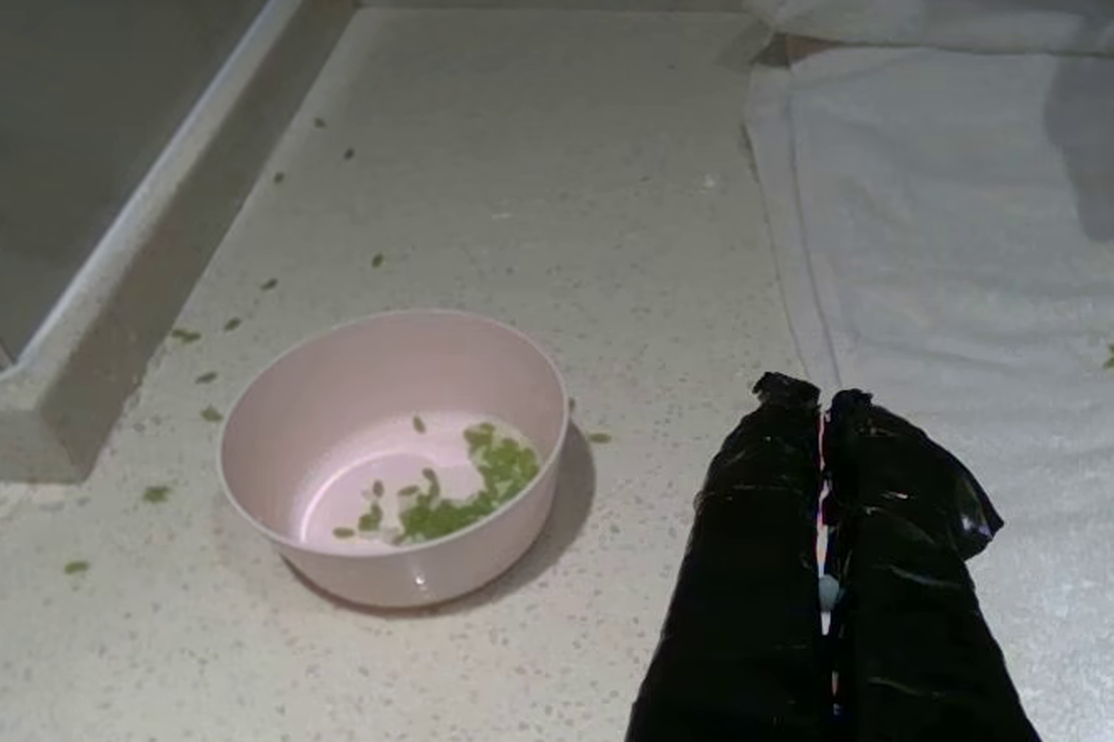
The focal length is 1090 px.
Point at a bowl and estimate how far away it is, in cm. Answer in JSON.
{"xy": [352, 417], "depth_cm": 41.8}
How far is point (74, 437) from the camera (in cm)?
41.0
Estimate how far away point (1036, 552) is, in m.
0.387
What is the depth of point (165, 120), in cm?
49.3
